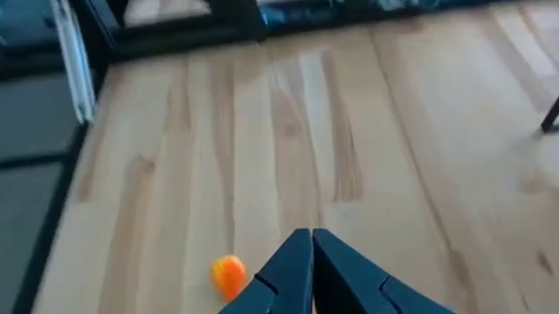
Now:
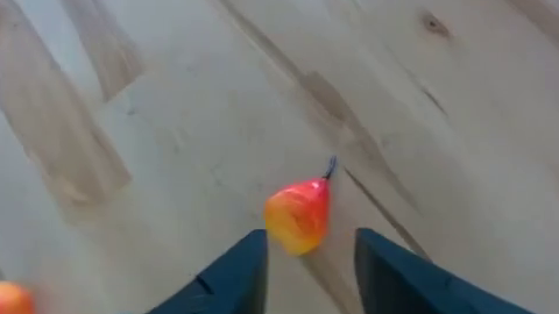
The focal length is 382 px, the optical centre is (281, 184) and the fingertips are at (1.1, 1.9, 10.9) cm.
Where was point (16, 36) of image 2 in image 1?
[302, 146]
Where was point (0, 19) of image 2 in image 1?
[297, 131]
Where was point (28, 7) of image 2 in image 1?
[314, 133]
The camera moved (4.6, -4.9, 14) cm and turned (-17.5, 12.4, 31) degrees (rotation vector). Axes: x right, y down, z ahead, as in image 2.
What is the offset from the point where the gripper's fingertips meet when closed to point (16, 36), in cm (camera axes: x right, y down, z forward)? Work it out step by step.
Same point in image 1: (302, 146)
Lens distortion: small
With the camera's turn undone = (302, 146) rotated by (17.5, -12.4, -31) degrees = (162, 41)
Disparity in x = 162 - 16 = 146 px
Pixels from centre = 162 - 281 = -119 px
Depth = (focal length * move right - pixels from centre * move ahead) / disparity = (382 * 4.6 - (-119) * 14) / 146 = (1757.2 - (-1666)) / 146 = 3423.2 / 146 = 23.4 cm
Right of the camera ≈ -16.4 cm
Down from the camera ≈ -9.3 cm
From the fingertips = (right, down, depth) - fingertips = (-16.4, -9.3, 23.4) - (1.1, 1.9, 10.9) = (-17.5, -11.2, 12.5) cm
If I closed now, would that point be between the fingertips? no
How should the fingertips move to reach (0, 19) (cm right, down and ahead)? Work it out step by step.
Same point in image 1: (297, 131)
Lens distortion: small
With the camera's turn undone = (297, 131) rotated by (17.5, -12.4, -31) degrees = (147, 28)
Disparity in x = 147 - 0 = 147 px
Pixels from centre = 147 - 281 = -134 px
Depth = (focal length * move right - pixels from centre * move ahead) / disparity = (382 * 4.6 - (-134) * 14) / 147 = (1757.2 - (-1876)) / 147 = 3633.2 / 147 = 24.7 cm
Right of the camera ≈ -18.4 cm
Down from the camera ≈ -10.9 cm
From the fingertips = (right, down, depth) - fingertips = (-18.4, -10.9, 24.7) - (1.1, 1.9, 10.9) = (-19.5, -12.8, 13.8) cm
If I closed now, would that point be between the fingertips? no
